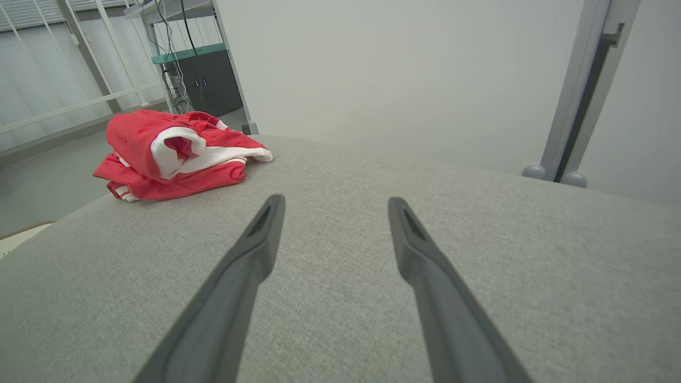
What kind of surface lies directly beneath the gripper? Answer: The gripper is above a plain grey surface with a fine, fabric-like texture.
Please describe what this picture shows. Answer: Two grey gripper fingers extend over a grey textured surface on which a crumpled red and white cloth lies to the left, with pale panels and some equipment in the background.
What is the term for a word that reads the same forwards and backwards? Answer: A palindrome
Do you think point column 331, row 166 or the garment located at column 169, row 153 is closer to the camera? Answer: garment located at column 169, row 153
Which is farther from the spot the photo was taken from, point column 542, row 332 or point column 129, row 125? Answer: point column 129, row 125
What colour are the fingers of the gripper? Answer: Dark grey
